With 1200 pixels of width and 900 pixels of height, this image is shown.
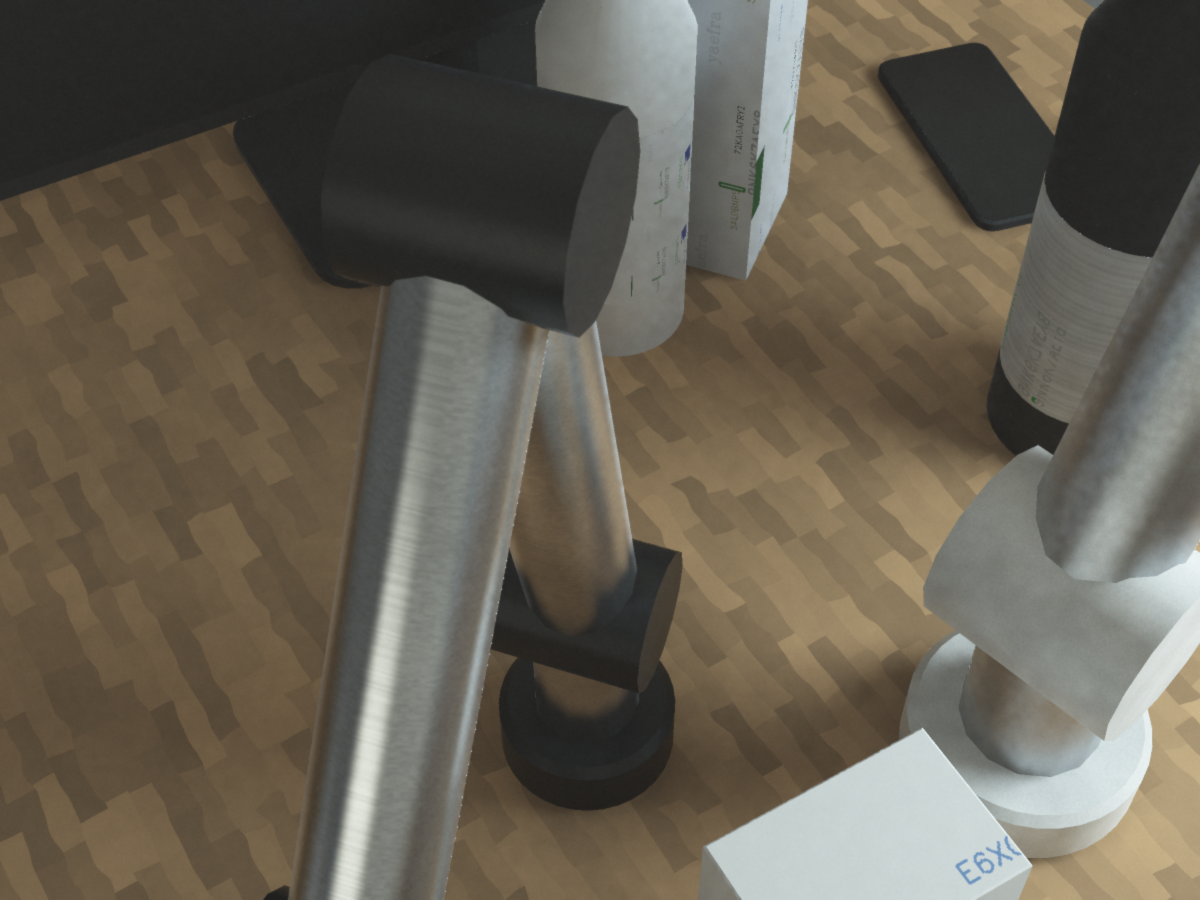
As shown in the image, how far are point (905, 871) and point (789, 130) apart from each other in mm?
503

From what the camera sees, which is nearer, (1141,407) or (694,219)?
(1141,407)

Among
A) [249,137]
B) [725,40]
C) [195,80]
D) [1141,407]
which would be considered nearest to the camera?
[1141,407]

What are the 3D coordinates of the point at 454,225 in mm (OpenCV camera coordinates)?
(-35, -54, 410)

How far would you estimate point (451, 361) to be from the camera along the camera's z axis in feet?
1.402

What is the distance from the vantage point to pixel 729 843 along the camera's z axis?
0.569 meters

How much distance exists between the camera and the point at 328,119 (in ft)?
3.386

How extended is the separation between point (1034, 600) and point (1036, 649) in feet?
0.063

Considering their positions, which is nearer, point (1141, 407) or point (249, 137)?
point (1141, 407)

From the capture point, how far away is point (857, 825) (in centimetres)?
57.3

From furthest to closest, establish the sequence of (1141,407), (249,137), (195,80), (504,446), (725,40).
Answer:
(249,137)
(195,80)
(725,40)
(1141,407)
(504,446)

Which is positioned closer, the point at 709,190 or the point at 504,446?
the point at 504,446

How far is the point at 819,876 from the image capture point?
0.562 metres

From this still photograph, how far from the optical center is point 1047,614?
25.02 inches

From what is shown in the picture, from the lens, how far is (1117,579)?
0.626 meters

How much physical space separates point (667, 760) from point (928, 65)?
0.516m

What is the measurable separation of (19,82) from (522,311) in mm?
525

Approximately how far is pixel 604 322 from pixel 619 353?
0.025 m

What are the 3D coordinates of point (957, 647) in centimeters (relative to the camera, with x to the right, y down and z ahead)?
(15.9, 8.8, 76.2)

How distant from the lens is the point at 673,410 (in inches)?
35.32

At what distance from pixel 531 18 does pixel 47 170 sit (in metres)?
0.284

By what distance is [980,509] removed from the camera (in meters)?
0.652

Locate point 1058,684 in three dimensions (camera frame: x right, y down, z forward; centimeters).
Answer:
(17.2, 8.8, 64.2)
